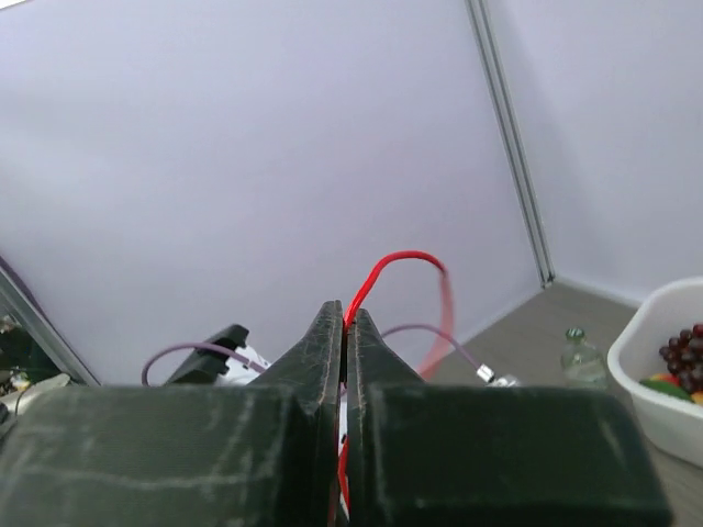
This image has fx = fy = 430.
Prompt: I'd like the distance from the camera to the surface at (247, 191). Measure in inches.
Response: ~31.9 in

Prompt: Is it the surface at (618, 368) or the surface at (536, 116) that's closer to the camera?
Response: the surface at (618, 368)

Prompt: Depth of the surface at (115, 25) from the viewer in inches?
Response: ~26.5 in

Prompt: distance camera the surface at (495, 254)
Measure in inches.
Response: ~42.2 in

Prompt: What's the depth of the surface at (433, 212) in this frame in inches?
Response: ~38.4 in

